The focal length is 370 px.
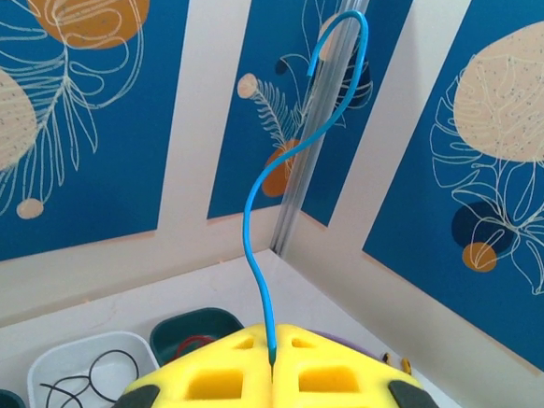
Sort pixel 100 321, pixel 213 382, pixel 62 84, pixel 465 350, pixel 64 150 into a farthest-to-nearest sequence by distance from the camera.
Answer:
pixel 465 350 → pixel 100 321 → pixel 64 150 → pixel 62 84 → pixel 213 382

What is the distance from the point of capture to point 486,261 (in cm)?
71.1

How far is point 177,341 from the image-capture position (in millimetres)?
656

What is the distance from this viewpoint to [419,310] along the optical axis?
2.675ft

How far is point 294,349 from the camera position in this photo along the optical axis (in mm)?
77

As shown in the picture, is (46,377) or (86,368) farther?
(86,368)

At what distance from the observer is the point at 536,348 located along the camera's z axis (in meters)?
0.671

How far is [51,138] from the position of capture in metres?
0.532

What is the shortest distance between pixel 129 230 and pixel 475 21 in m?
0.754

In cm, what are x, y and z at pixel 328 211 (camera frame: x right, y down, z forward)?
(14.7, 1.9, 95.8)

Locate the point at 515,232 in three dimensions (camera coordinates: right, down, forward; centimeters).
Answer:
(44.7, 5.1, 67.3)

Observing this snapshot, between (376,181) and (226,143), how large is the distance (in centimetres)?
35.5

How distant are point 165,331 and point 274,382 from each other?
24.57 inches

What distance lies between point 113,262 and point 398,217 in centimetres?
61.2

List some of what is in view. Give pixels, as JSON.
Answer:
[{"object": "blue cable", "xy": [247, 227]}]

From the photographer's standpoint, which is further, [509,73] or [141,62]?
[509,73]

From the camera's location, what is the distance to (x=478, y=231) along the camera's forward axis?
2.349ft

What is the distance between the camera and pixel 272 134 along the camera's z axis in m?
0.858
